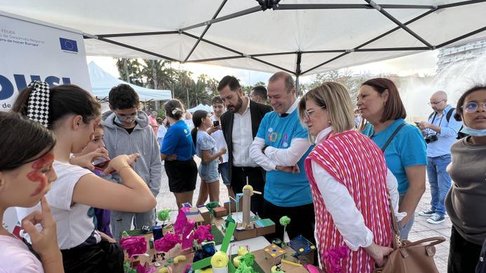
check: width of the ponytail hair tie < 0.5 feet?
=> yes
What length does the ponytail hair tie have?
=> 0.5 feet
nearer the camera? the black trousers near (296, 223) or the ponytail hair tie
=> the ponytail hair tie
